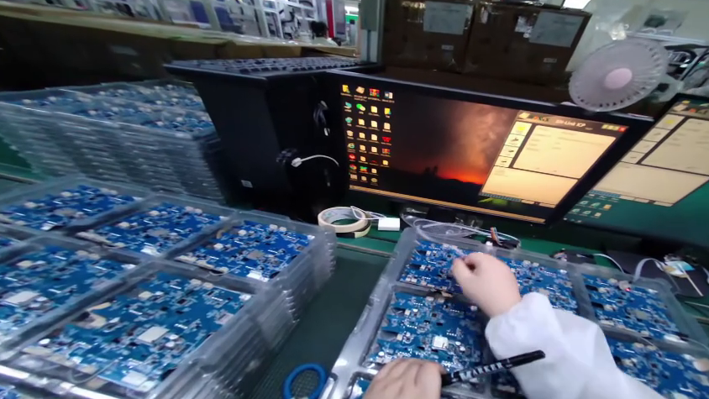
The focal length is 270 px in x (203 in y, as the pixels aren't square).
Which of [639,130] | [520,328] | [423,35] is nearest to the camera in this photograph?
[520,328]

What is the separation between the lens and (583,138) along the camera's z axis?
0.332 meters

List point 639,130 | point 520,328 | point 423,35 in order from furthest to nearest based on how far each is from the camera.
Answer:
point 423,35 > point 639,130 > point 520,328

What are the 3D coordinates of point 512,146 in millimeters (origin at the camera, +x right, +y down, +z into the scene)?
(245, -113, 382)

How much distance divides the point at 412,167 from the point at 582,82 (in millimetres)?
288

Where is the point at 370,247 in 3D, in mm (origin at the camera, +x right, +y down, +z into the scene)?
(33, 128, 540)

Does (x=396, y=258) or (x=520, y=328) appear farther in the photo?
(x=396, y=258)

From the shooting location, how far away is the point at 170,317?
31.8 centimetres

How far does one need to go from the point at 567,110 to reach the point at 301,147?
41.0cm

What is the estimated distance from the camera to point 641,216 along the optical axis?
390 mm

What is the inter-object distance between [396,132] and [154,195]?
0.434 m

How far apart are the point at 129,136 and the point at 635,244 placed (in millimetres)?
1069

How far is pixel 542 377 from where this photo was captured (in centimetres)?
19.7

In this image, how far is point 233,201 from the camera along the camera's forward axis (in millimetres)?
656

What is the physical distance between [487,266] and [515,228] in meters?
0.345

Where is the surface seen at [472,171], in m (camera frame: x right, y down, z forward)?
(0.208, -0.067, 0.444)

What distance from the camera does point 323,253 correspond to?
425 mm

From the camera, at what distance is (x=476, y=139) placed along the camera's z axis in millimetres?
397

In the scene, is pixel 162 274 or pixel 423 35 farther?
pixel 423 35

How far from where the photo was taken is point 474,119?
377 millimetres

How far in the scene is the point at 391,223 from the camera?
0.584 meters

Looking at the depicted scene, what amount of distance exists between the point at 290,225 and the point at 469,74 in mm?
693

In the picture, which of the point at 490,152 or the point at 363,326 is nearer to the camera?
the point at 363,326
